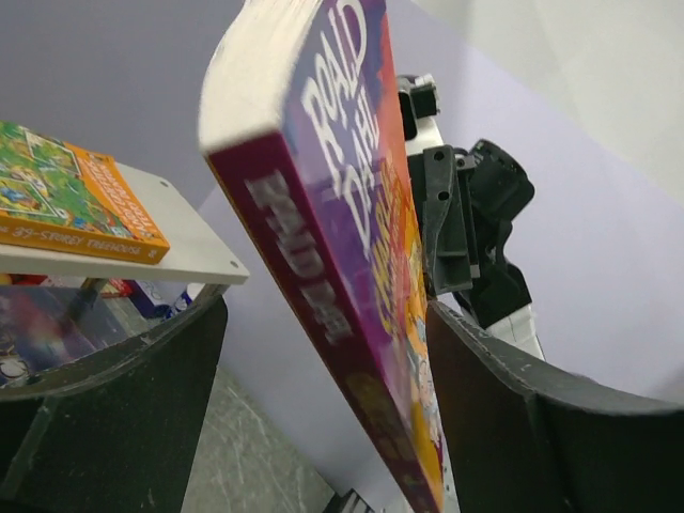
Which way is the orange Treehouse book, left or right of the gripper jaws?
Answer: Aligning the TCP with the orange Treehouse book requires a shift to the left.
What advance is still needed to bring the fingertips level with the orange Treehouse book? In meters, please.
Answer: The orange Treehouse book lies ahead of the gripper tips, along the gripper axis, by 0.145 meters.
